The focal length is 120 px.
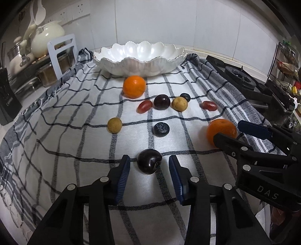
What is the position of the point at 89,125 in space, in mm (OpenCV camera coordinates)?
(-99, -4, 175)

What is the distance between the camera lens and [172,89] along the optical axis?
0.25 m

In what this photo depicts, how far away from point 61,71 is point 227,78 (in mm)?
537

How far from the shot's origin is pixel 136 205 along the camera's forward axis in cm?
10.5

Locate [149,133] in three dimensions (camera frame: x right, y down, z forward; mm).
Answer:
(0, 7, 168)

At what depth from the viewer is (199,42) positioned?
1.258ft

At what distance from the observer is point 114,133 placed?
0.548 ft

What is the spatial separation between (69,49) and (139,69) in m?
0.36

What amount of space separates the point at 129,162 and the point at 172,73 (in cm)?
28.4

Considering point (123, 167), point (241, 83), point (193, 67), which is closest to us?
point (123, 167)

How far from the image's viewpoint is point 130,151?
148 millimetres

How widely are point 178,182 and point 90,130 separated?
0.500ft

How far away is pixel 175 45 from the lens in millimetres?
405

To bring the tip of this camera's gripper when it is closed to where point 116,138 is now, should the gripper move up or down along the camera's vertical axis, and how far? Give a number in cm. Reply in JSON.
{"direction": "up", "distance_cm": 1.9}

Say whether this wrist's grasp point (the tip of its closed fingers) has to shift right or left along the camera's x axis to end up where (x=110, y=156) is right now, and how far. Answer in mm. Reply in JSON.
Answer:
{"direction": "left", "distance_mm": 51}

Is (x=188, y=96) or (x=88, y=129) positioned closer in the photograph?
(x=88, y=129)

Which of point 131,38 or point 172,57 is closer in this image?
point 172,57

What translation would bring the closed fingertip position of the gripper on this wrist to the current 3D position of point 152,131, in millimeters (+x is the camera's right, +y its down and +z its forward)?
(5, -30, 40)

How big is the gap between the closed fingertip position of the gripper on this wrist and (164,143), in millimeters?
36

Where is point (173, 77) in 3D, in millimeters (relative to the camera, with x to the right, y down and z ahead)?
(66, -139, 291)

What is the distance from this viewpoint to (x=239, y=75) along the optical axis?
251 millimetres

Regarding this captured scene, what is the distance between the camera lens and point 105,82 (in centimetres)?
26.7

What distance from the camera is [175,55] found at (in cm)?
32.7

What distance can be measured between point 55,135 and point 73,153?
0.224 feet

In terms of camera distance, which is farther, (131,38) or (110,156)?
(131,38)

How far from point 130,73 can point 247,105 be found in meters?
0.27

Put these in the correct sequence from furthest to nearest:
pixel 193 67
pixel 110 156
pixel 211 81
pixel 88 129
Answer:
pixel 193 67
pixel 211 81
pixel 88 129
pixel 110 156
